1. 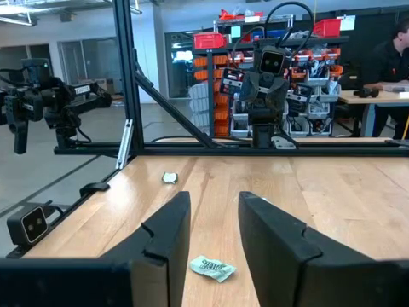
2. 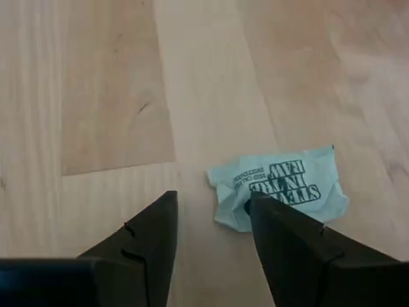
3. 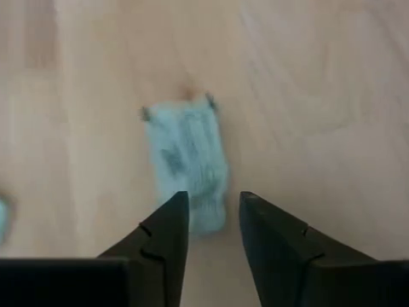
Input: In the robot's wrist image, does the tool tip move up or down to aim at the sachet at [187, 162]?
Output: Up
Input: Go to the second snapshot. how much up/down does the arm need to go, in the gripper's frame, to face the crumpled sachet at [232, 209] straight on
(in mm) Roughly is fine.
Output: Down by 3 millimetres
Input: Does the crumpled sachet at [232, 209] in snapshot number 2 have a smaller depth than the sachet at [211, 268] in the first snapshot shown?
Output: Yes
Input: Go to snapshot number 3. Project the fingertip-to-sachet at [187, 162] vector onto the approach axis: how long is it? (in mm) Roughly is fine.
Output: 15 millimetres
